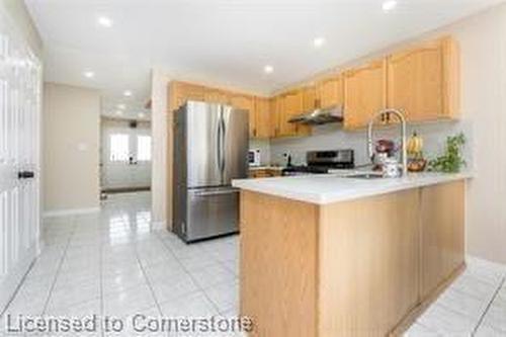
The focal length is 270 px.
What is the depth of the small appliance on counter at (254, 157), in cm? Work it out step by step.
Endpoints: (254, 149), (254, 166)
Real span ≈ 33.3 cm
Apparent span = 166 - 149 = 17 px
Distance from the camera = focal length × real span / apparent span = 270 × 33.3 / 17 = 528.9 cm
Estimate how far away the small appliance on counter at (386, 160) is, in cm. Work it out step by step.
Endpoints: (385, 138), (385, 177)
Real span ≈ 31.1 cm
Apparent span = 177 - 138 = 39 px
Distance from the camera = focal length × real span / apparent span = 270 × 31.1 / 39 = 215.3 cm
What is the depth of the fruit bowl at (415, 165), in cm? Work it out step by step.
Endpoints: (407, 164), (426, 164)
Real span ≈ 20.4 cm
Apparent span = 426 - 407 = 19 px
Distance from the camera = focal length × real span / apparent span = 270 × 20.4 / 19 = 289.9 cm
